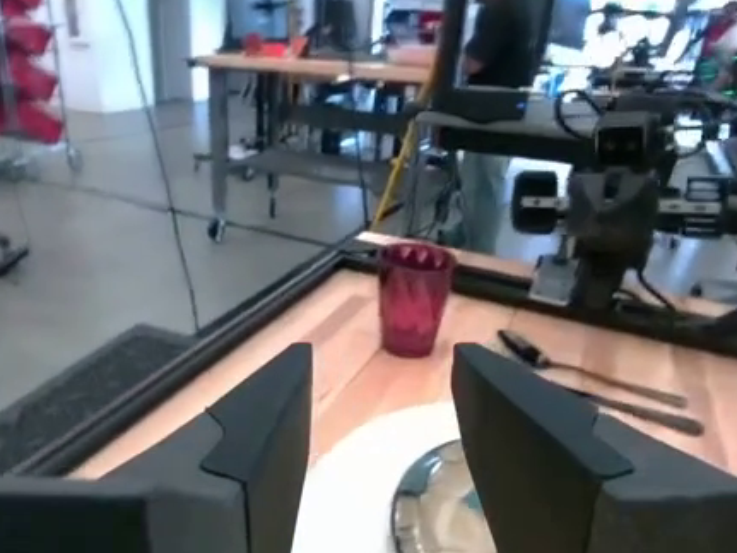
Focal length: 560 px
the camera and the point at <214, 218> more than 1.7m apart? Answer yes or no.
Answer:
Yes
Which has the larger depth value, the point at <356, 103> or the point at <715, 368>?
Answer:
The point at <356, 103>
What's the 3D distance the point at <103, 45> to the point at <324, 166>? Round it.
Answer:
3.2m
